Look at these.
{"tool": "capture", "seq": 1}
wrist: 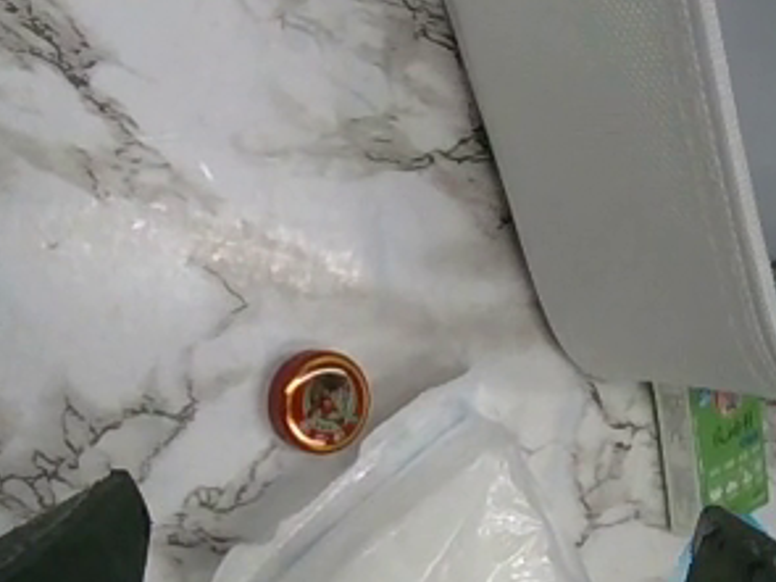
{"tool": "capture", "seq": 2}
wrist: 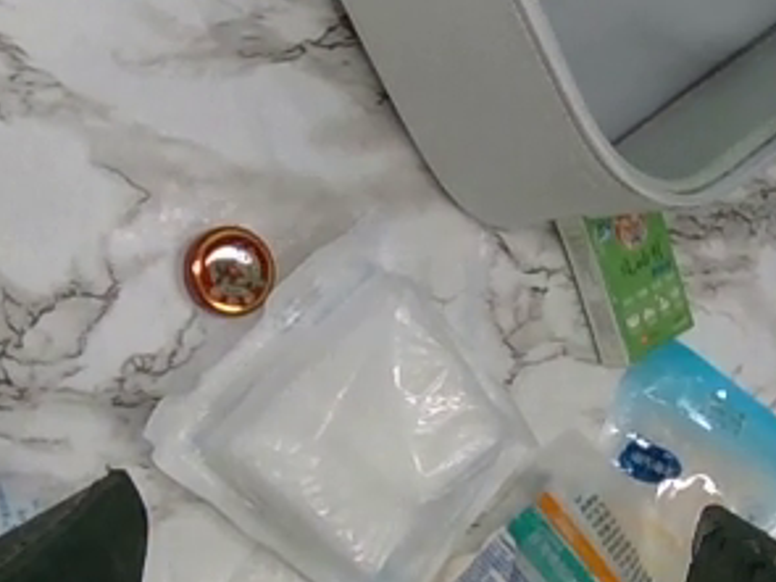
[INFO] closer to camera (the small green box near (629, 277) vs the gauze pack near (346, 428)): the gauze pack
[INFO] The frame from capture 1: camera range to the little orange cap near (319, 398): 26 cm
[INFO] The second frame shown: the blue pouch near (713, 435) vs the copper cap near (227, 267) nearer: the copper cap
